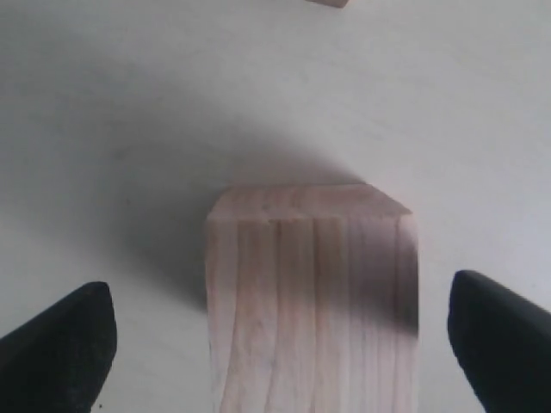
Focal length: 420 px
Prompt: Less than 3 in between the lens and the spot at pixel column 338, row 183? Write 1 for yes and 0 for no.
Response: 0

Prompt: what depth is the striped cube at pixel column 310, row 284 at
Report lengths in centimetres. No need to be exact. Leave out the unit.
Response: 12

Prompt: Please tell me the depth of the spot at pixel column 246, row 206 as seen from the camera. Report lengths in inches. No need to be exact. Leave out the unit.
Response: 5

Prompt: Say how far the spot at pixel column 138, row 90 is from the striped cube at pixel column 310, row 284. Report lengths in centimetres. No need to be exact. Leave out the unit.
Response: 11

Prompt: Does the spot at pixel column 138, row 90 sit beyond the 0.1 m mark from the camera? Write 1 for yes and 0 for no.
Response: 1

